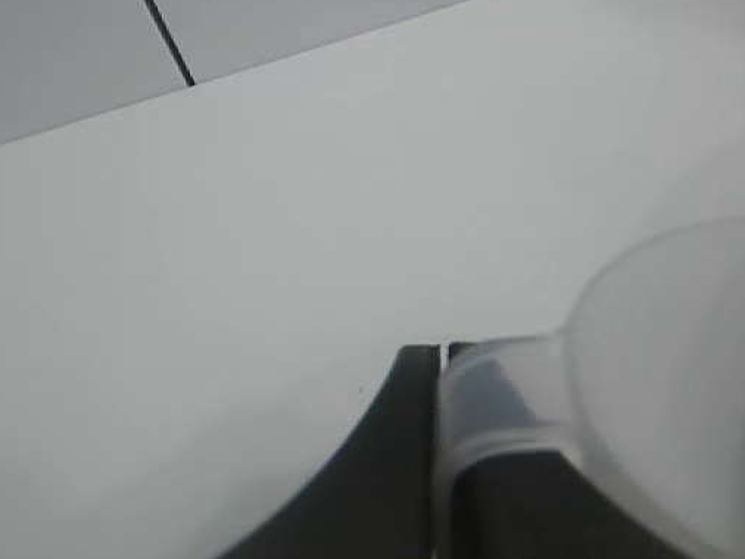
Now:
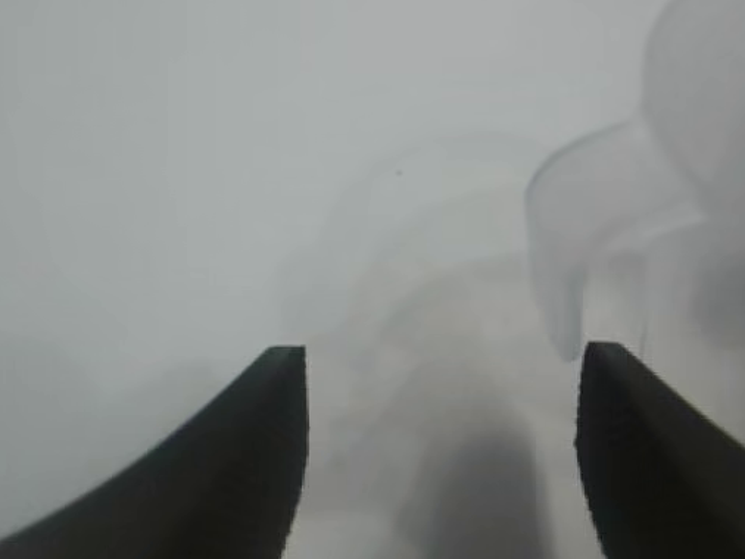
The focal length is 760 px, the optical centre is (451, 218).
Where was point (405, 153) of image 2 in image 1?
[374, 367]
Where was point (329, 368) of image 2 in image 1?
out of view
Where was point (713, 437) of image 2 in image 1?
on the gripper
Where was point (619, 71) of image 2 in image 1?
[590, 266]
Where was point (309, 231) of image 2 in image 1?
[274, 466]
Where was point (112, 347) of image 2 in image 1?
out of view
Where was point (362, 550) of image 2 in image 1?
out of view
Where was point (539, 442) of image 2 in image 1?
out of view
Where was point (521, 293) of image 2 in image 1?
hidden
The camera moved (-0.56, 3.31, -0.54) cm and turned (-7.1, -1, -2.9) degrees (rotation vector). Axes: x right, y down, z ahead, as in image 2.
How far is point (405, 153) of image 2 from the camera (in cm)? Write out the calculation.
Same point in image 1: (374, 367)
Lens distortion: small
With the camera's turn undone = (374, 367) rotated by (7.1, 1, 2.9) degrees = (384, 267)
Shift in y = 267 - 153 = 114 px
Pixels from centre = 267 - 218 = 49 px
Depth = (focal length * move down - pixels from centre * move ahead) / shift = (760 * 3.31 - 49 * (-0.54)) / 114 = (2515.6 - (-26.46)) / 114 = 2542.06 / 114 = 22.3 cm
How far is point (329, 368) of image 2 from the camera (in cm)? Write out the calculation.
Same point in image 1: out of view, so can't triangulate
Estimated depth ~ 17.9 cm
